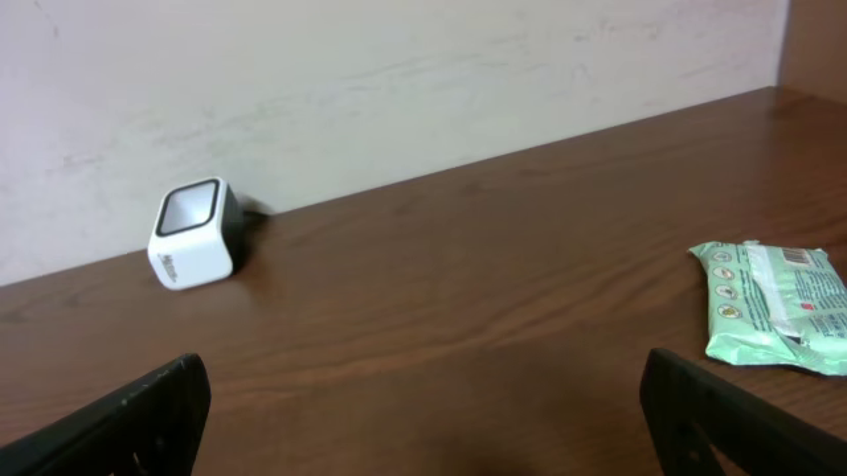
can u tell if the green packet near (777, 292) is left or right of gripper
right
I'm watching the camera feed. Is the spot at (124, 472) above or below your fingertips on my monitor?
below
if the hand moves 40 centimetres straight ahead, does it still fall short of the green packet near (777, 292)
no
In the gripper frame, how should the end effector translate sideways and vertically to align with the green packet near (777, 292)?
right by 22.8 centimetres, then down by 7.5 centimetres
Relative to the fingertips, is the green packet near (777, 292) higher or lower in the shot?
higher
